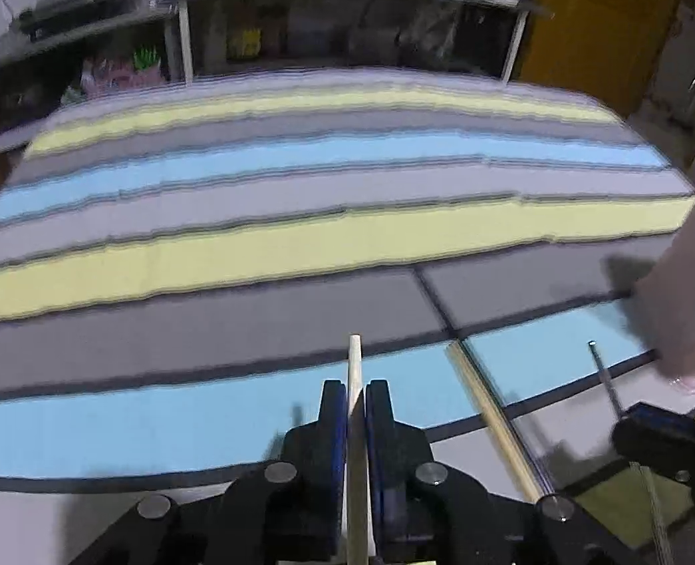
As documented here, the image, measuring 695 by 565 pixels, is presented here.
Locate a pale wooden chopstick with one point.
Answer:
(355, 360)

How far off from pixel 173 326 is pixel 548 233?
10.21 inches

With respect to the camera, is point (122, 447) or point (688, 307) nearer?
point (122, 447)

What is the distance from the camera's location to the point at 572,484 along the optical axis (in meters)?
0.161

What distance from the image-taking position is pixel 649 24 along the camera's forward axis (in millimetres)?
1150

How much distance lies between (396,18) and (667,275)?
4.571 ft

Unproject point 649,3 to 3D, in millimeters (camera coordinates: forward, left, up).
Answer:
(1061, -1269, 1194)

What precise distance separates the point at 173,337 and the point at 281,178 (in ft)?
0.478

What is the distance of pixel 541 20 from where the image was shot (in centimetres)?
109.1

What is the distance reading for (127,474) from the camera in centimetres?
15.1

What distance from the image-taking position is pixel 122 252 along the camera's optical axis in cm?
23.3

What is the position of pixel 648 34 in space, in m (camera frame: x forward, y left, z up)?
(1.194, -1.333, 1.114)

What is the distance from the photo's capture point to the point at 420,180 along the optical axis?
0.301m

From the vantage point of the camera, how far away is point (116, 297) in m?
0.211

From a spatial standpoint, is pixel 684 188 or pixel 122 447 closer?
pixel 122 447

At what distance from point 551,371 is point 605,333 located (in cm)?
5.7

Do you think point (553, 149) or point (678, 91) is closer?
point (553, 149)

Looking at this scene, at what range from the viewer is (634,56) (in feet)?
4.219
